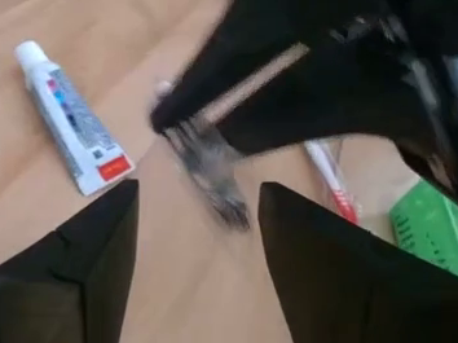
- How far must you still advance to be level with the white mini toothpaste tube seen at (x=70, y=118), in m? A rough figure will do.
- 0.14 m.
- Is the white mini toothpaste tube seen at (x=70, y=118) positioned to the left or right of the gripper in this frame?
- Confirmed: left.
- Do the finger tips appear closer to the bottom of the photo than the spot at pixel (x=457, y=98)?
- Yes.
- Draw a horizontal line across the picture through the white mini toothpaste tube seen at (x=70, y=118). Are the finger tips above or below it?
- The finger tips appear below the white mini toothpaste tube seen at (x=70, y=118) in the picture.
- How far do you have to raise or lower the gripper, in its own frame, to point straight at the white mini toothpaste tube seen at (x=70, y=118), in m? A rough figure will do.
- It's 0.03 m down in the gripper's frame.
